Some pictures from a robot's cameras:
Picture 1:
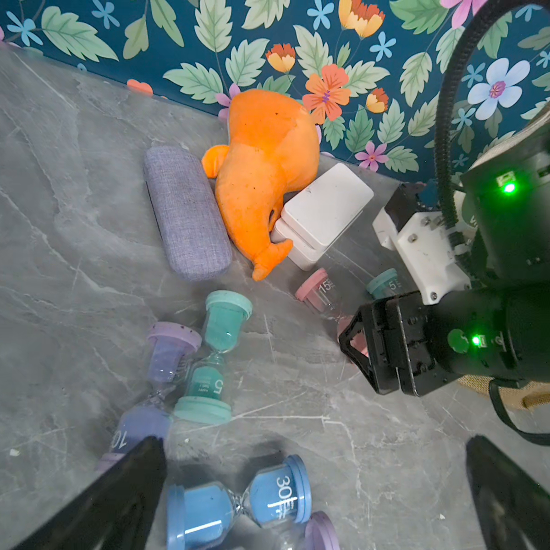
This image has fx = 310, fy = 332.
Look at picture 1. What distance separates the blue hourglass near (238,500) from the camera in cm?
around 22.8 cm
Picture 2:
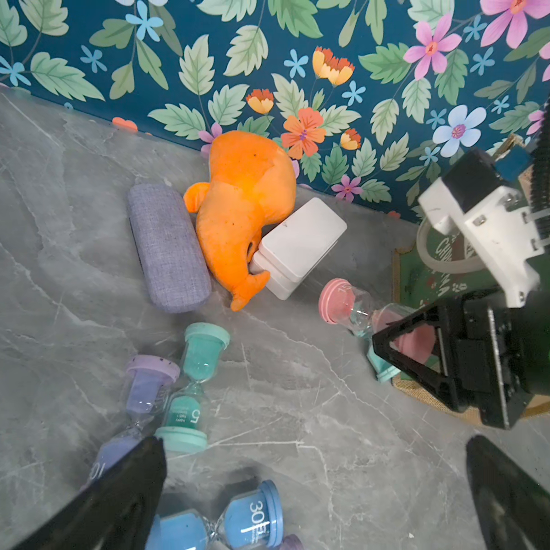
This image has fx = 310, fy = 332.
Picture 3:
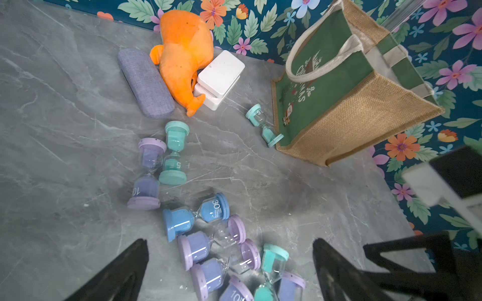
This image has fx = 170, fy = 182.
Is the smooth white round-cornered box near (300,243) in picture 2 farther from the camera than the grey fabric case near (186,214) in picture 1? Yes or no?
yes
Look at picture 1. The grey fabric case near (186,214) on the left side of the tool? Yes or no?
yes
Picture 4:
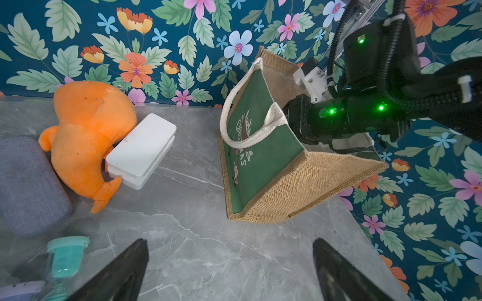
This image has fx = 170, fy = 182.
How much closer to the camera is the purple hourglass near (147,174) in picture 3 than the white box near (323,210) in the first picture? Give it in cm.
10.6 cm
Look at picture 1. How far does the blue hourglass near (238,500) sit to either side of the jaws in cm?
left: 6.0 cm
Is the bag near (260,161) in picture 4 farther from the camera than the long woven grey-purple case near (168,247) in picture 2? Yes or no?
no
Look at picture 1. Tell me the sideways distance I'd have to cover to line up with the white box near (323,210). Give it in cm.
right: 0.5 cm
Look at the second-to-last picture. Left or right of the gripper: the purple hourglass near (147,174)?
left
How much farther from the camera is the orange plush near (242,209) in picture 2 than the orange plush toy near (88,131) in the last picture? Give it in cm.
8.1 cm
